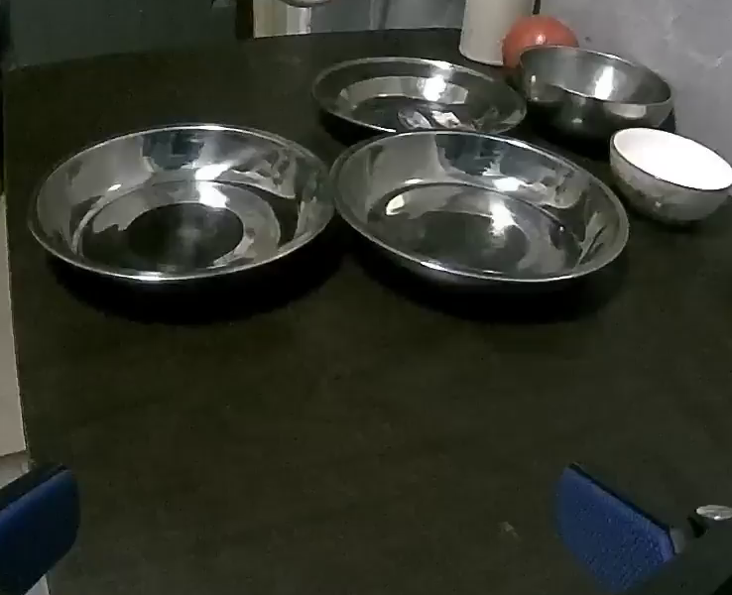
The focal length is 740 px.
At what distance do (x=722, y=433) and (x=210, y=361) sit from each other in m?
0.24

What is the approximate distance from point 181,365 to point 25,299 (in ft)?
0.33

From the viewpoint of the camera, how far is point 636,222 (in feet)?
1.52

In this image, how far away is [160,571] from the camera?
241 millimetres

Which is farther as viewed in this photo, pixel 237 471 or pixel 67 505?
pixel 237 471

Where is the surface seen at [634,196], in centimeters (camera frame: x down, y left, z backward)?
(-6.5, -17.6, -45.8)

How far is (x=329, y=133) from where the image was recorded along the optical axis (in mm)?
526

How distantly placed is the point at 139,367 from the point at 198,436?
0.05 metres

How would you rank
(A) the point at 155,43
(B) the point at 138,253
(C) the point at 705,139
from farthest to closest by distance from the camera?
(A) the point at 155,43 → (C) the point at 705,139 → (B) the point at 138,253

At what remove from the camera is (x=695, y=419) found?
0.32 metres

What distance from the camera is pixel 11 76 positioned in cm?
59.2

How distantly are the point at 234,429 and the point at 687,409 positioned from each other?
0.21 m

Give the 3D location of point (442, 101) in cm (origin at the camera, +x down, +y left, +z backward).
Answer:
(-15.6, -6.2, -57.4)

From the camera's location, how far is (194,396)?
1.025ft

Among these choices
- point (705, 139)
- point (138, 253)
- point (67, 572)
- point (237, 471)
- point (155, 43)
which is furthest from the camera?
point (155, 43)

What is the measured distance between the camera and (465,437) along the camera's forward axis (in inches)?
12.00

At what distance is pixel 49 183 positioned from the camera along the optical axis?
392 mm

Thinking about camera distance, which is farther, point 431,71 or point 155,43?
point 155,43

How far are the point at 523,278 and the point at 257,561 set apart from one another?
0.18 meters

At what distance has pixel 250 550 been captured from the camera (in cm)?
25.3

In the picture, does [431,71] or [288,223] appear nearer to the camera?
[288,223]

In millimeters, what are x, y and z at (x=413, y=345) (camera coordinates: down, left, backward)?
(23, -22, -350)

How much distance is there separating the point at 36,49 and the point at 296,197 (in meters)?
0.98
